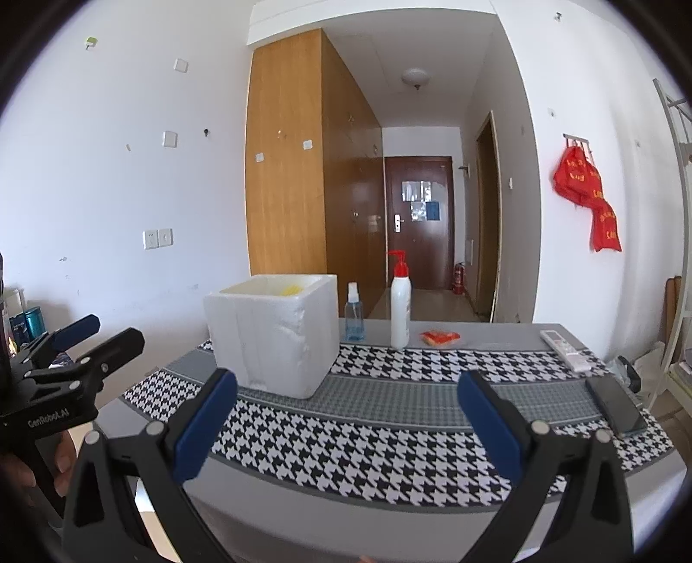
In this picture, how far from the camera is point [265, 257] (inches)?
67.9 inches
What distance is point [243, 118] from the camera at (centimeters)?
146.5 centimeters
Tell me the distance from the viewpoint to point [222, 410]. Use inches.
3.5 inches
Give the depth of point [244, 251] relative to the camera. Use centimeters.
170.3 centimeters
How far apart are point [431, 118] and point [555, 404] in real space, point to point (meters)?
3.825 meters
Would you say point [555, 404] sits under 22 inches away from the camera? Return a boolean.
true
